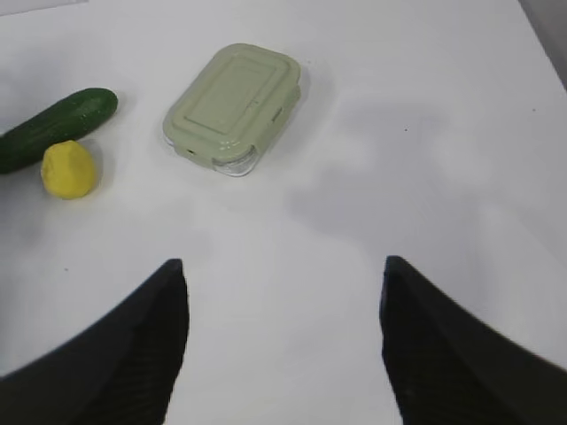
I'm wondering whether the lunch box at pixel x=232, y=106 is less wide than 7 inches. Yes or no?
yes
